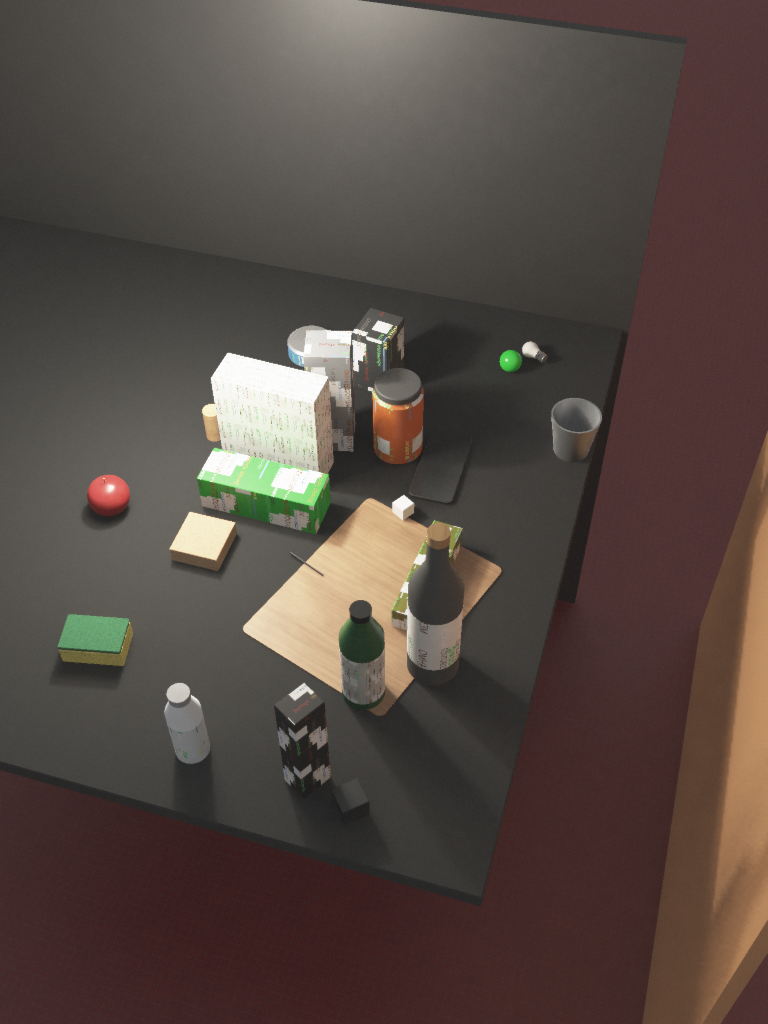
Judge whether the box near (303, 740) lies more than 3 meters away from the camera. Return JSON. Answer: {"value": false}
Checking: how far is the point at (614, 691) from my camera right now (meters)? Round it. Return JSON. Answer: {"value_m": 2.7}
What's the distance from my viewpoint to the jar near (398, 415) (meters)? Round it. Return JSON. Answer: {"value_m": 1.9}
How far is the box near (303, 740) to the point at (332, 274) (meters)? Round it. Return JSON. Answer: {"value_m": 1.1}
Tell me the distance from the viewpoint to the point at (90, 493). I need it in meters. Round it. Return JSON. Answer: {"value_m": 1.9}
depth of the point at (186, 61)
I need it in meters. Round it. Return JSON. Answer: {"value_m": 2.0}
